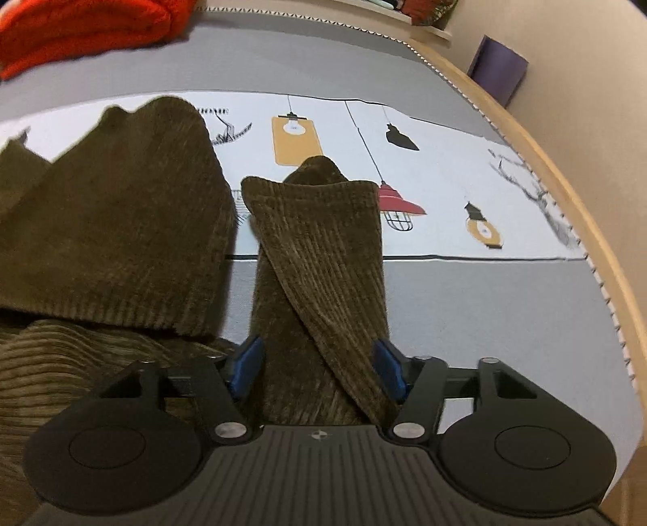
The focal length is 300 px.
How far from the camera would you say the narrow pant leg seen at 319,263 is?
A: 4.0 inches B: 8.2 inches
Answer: B
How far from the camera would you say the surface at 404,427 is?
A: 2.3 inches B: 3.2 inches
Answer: A
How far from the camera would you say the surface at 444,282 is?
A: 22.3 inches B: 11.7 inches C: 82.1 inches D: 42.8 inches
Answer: B
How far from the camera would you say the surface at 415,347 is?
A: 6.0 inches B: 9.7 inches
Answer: B
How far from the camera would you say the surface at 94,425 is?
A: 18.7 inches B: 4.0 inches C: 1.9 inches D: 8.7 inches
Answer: C
